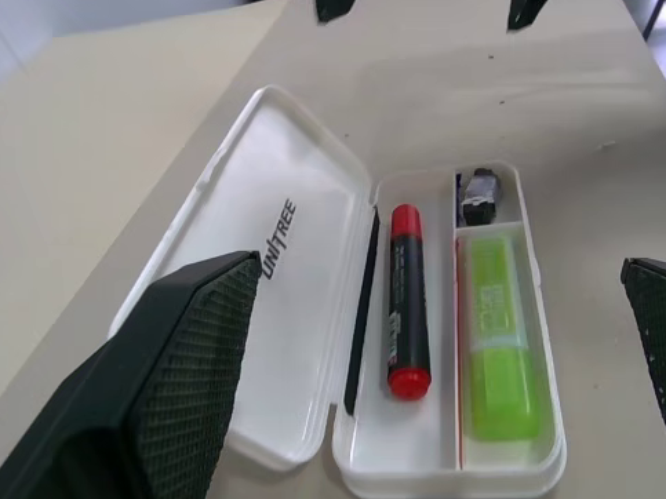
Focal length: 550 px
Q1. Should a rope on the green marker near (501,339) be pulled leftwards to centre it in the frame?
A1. yes

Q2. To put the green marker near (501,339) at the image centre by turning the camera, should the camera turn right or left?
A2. right

